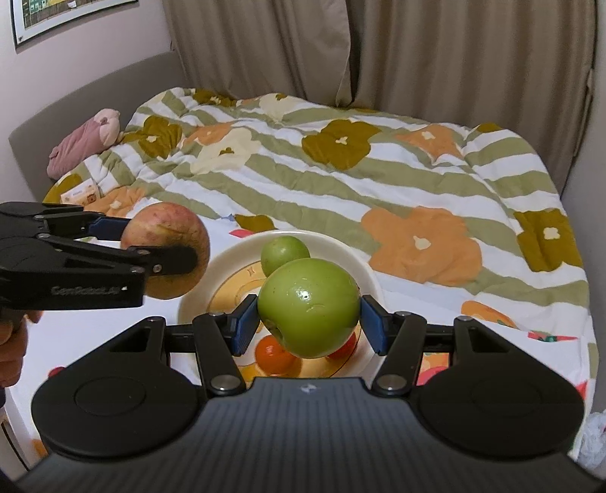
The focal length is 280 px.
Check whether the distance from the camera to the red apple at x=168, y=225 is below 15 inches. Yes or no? yes
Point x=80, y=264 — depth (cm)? 10.1 centimetres
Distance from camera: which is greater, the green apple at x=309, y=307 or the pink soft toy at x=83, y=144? the pink soft toy
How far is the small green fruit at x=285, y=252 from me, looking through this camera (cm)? 28.3 centimetres
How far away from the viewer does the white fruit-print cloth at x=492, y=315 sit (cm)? 27.1 centimetres
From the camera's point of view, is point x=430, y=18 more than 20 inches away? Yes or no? yes
